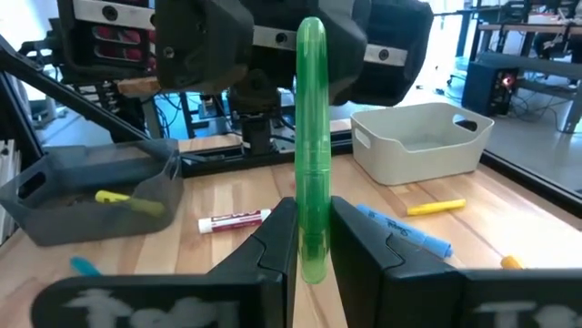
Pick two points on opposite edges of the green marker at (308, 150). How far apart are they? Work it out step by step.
True size ≈ 1.3 cm
Opposite edges: (296, 150), (330, 150)
Size in the image = 330 - 296 = 34 px
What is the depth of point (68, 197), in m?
0.46
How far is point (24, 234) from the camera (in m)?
0.40
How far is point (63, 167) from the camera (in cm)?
45.9
